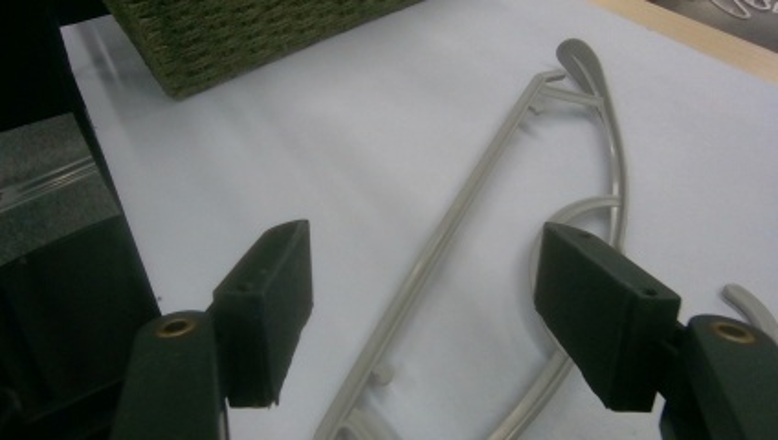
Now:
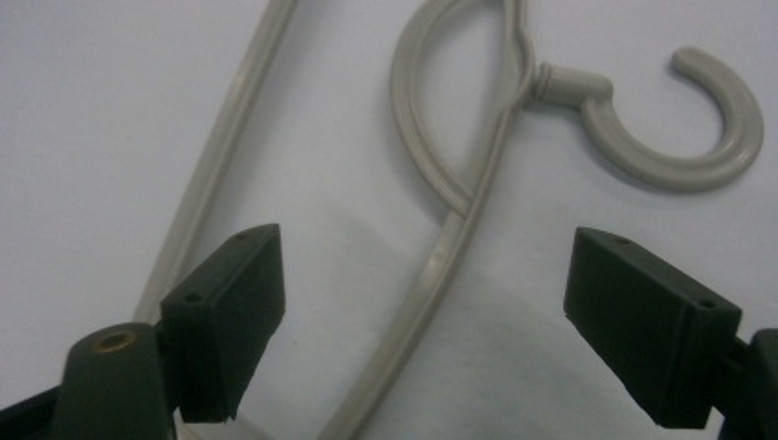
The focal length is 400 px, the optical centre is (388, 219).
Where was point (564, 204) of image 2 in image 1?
hidden
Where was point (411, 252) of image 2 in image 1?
[526, 370]
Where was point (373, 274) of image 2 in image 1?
[499, 377]
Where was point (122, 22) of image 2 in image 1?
[359, 169]
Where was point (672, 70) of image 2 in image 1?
[723, 297]
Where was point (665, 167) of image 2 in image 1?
hidden
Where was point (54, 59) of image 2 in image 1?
[316, 183]
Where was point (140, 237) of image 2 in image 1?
[355, 311]
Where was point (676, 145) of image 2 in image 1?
hidden
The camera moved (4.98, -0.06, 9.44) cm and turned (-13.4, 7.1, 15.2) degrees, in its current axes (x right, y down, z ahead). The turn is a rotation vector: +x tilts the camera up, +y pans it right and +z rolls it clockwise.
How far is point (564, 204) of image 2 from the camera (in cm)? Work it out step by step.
Match in image 1: hidden, so can't triangulate
Estimated depth ≈ 14.0 cm
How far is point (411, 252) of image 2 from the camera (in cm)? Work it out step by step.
Match in image 1: (526, 370)
Lens distortion: small
Corrected for the turn = (526, 370) rotated by (13.4, -7.1, -15.2) degrees = (488, 236)
Shift in x = 488 - 411 = 77 px
Pixels from centre = 488 - 388 = 100 px
Depth = (focal length * move right - pixels from centre * move ahead) / shift = (400 * 4.98 - 100 * 9.44) / 77 = (1992 - 944) / 77 = 1048 / 77 = 13.6 cm
